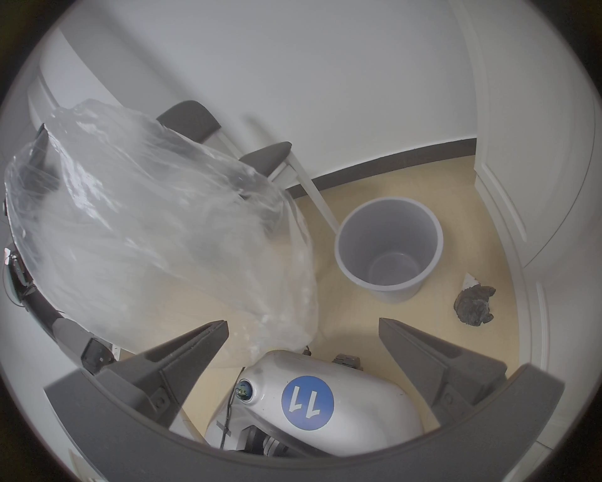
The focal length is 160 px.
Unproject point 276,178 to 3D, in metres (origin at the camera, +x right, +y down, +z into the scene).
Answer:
(-0.063, -0.162, 0.397)

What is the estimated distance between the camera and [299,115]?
1.943 ft

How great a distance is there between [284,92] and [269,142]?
0.264 metres

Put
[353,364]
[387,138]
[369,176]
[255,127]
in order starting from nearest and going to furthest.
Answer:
1. [353,364]
2. [387,138]
3. [255,127]
4. [369,176]

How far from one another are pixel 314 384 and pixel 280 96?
2.949 ft

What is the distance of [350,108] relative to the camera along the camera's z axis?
1.712 ft

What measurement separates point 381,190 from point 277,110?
1.933ft

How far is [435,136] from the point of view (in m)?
0.496

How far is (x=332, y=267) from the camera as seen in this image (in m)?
0.627

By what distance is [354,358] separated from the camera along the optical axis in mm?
337

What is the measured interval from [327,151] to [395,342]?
815 millimetres

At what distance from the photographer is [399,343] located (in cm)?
6.7

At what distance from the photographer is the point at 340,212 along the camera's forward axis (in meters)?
0.756

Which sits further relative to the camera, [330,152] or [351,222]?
[330,152]

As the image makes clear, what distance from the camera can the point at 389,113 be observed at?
0.492 metres

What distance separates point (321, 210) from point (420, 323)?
46.4 centimetres

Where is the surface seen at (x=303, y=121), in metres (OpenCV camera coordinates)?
(0.009, -0.525, 0.614)

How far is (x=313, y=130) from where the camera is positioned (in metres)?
0.641

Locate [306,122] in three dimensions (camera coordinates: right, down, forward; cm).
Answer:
(2.4, -52.1, 61.3)

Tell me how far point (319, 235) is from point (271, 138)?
53.3 centimetres

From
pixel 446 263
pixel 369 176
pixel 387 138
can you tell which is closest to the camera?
pixel 446 263

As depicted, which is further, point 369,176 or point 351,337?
point 369,176

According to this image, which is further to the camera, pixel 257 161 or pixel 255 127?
pixel 255 127
